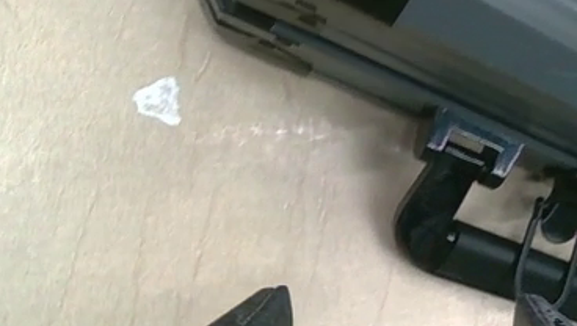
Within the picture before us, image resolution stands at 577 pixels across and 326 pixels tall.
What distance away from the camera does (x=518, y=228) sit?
11.41 inches

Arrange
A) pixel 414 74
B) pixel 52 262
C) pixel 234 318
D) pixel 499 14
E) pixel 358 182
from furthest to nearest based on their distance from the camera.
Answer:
pixel 358 182 > pixel 52 262 > pixel 414 74 > pixel 499 14 > pixel 234 318

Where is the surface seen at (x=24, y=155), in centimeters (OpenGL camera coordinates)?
(-8.8, 0.2, -25.5)

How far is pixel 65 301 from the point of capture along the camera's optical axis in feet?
0.840

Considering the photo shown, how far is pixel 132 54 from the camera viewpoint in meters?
0.262

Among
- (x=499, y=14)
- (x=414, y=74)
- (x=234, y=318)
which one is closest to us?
(x=234, y=318)

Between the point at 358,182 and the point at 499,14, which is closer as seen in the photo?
the point at 499,14

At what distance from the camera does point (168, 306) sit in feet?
0.860

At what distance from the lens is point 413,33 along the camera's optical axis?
182 millimetres

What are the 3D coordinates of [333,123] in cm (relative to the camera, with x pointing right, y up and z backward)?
(1.9, 1.6, -27.5)

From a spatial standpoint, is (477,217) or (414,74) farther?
(477,217)

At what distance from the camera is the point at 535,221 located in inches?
10.37

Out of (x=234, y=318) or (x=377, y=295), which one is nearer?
(x=234, y=318)

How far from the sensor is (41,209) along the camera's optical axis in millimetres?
255

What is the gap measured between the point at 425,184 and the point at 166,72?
0.104 metres

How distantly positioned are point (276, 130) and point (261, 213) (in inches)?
1.30

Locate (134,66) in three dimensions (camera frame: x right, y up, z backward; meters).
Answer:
(-0.054, 0.034, -0.262)

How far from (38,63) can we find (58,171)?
0.124ft

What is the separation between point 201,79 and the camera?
0.873ft

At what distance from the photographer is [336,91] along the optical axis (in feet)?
0.905

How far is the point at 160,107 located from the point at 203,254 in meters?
0.057

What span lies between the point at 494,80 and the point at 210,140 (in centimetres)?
11.6

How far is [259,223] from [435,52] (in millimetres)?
110
